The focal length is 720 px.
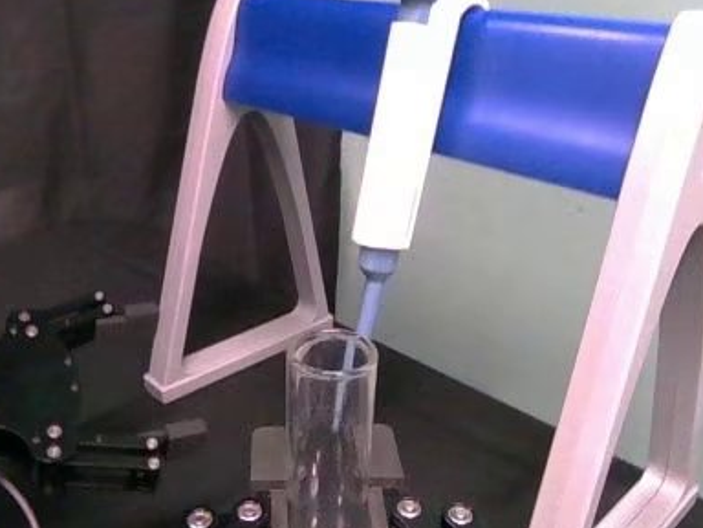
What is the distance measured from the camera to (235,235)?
0.922 m

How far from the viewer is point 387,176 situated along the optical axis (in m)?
0.333

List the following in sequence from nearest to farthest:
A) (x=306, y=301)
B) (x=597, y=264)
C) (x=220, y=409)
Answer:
(x=220, y=409)
(x=306, y=301)
(x=597, y=264)

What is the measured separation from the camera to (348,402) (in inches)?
5.63

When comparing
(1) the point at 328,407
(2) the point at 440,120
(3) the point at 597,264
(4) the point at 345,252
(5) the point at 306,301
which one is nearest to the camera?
(1) the point at 328,407

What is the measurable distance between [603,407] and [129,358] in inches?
14.38

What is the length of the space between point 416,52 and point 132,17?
50.7 cm

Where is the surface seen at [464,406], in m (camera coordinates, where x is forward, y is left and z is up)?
(0.526, -0.078, -0.099)

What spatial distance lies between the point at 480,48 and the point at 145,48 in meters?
0.516

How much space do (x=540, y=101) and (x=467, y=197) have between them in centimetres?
54.5

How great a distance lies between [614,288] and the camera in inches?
11.46

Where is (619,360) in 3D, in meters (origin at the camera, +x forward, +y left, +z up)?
(0.292, -0.102, -0.036)

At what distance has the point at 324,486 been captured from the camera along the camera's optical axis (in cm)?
14.6

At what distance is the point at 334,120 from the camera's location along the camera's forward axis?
1.278ft

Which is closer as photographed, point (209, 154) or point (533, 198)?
point (209, 154)

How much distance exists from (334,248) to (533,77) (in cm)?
68.7

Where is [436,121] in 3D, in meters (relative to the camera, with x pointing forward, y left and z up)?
(0.337, -0.039, 0.066)

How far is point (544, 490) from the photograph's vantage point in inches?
12.57

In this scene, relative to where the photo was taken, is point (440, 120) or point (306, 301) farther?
point (306, 301)

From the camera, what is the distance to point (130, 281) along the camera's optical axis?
66.6 cm

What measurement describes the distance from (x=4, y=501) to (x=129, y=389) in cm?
12.4

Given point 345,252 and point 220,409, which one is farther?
point 345,252

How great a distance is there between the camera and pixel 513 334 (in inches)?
34.81
